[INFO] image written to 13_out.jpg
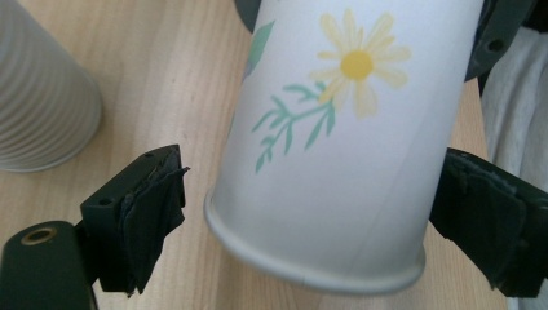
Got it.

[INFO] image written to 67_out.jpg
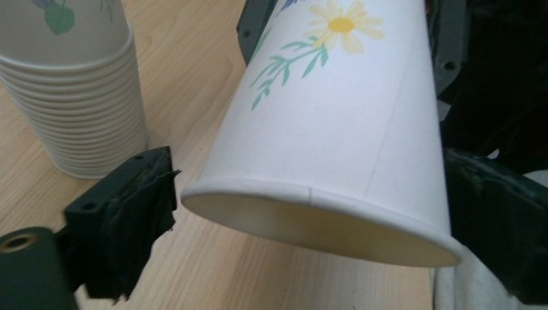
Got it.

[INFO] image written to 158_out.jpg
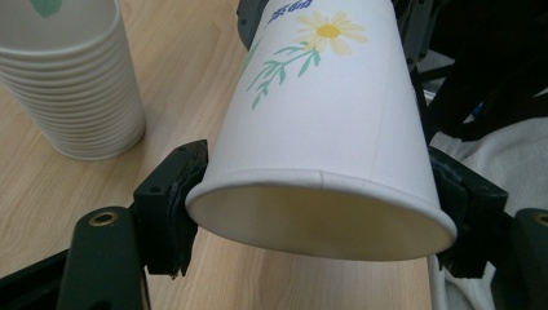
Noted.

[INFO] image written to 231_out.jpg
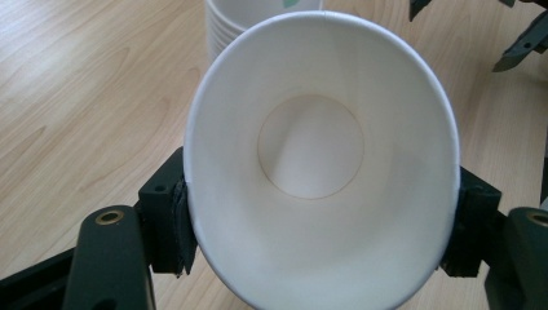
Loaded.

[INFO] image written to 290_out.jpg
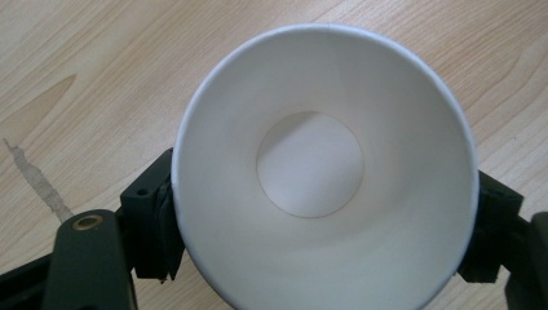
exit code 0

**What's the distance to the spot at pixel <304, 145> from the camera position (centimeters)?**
13.4 centimeters or so.

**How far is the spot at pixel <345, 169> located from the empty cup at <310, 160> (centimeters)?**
They're about 1.7 centimeters apart.

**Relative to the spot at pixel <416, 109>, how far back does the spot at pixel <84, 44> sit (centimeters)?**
Estimated 7.4 centimeters.

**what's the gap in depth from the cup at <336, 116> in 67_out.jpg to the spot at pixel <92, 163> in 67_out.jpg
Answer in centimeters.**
by 14.2 centimeters

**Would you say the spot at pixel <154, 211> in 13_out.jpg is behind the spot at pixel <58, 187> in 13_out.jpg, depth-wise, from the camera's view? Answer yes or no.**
No.

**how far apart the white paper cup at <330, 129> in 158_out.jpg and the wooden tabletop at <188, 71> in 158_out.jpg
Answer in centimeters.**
Approximately 25.5 centimeters.

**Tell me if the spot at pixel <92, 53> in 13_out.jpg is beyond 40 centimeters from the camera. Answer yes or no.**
No.

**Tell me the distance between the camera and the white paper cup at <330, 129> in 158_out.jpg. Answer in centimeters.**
Its depth is about 6.2 centimeters.

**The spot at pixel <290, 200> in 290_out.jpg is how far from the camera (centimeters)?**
Estimated at 13.6 centimeters.

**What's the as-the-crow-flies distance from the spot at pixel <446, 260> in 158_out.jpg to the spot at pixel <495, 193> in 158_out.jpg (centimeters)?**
Looks like 2.3 centimeters.

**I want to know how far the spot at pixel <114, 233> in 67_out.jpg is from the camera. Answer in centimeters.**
It's roughly 6.2 centimeters from the lens.

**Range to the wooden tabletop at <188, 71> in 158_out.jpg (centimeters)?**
Maybe 28.4 centimeters.

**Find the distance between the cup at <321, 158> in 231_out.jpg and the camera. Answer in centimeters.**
The depth is 12.8 centimeters.

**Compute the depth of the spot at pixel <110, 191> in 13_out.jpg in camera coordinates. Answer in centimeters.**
Maybe 6.7 centimeters.

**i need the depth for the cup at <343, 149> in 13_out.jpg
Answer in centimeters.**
Somewhere near 5.9 centimeters.

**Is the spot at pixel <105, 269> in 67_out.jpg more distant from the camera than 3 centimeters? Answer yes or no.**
Yes.

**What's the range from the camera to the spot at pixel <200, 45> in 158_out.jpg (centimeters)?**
I'd estimate 30.7 centimeters.

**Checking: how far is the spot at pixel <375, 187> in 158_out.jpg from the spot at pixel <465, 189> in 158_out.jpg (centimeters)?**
It comes to 3.6 centimeters.

